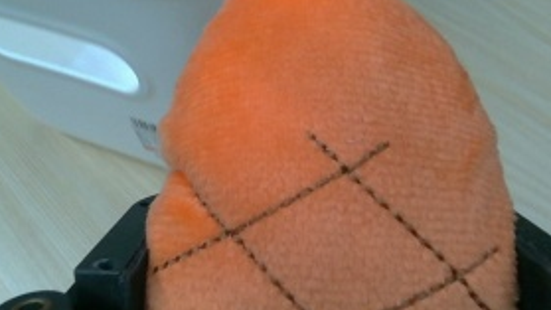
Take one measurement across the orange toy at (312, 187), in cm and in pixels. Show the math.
Physical span ≈ 5.9 cm
Edges: (164, 187), (504, 187)
Apparent span = 504 − 164 = 340 px
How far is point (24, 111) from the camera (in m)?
0.293
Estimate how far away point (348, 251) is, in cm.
6.6
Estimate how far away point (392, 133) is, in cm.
6.7
